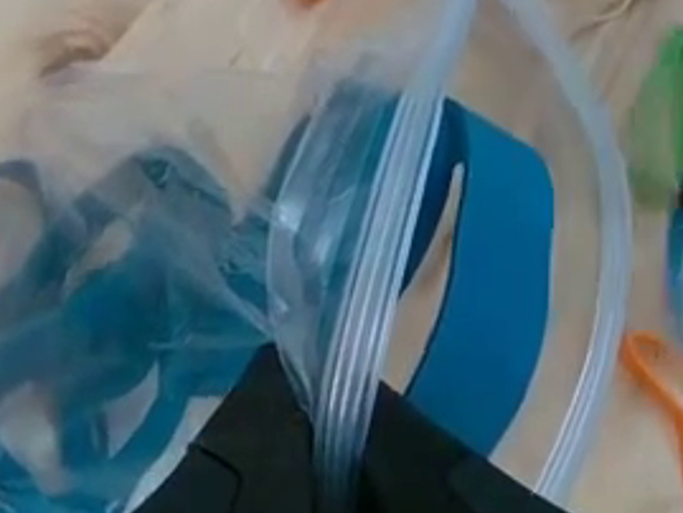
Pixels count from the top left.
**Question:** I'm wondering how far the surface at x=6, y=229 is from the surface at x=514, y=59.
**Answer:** 0.182 meters

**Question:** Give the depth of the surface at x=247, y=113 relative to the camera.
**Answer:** 0.237 meters

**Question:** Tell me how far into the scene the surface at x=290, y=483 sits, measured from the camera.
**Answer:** 0.069 meters

